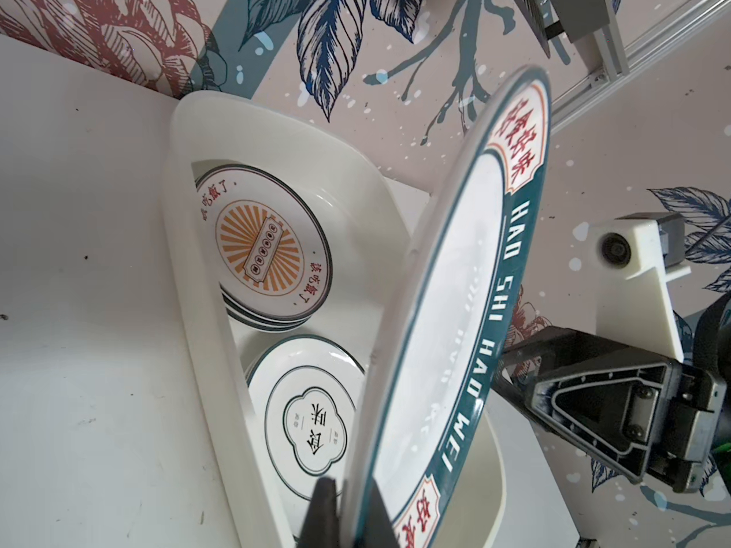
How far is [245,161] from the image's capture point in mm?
453

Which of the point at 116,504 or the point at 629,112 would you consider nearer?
the point at 116,504

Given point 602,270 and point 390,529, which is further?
point 602,270

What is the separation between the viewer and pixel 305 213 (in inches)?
19.28

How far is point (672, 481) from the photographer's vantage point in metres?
0.226

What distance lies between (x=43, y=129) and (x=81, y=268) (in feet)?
0.424

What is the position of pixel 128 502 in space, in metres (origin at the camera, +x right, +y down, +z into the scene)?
(-0.160, 0.144, 0.253)

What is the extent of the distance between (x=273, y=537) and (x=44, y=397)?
0.563 ft

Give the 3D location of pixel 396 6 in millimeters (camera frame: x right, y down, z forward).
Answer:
(38, -322, 501)

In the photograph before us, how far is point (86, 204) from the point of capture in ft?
1.056

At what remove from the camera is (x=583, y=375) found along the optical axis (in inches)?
8.62

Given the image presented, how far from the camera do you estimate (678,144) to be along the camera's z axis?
2.310 ft

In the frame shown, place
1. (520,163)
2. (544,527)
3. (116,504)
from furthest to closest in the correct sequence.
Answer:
(544,527)
(116,504)
(520,163)

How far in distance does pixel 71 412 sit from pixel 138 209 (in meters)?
0.179

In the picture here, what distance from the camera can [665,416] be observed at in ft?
0.753

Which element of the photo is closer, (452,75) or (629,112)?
(452,75)

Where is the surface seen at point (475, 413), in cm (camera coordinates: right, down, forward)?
(5.8, 7.0, 21.3)

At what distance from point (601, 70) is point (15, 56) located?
888 millimetres

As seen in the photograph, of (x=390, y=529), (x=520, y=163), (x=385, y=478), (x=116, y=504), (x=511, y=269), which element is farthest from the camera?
(x=116, y=504)

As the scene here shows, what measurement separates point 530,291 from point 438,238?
841 mm

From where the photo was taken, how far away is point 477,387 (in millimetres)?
210

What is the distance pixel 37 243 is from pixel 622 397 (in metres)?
0.406

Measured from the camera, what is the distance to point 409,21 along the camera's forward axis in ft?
1.731
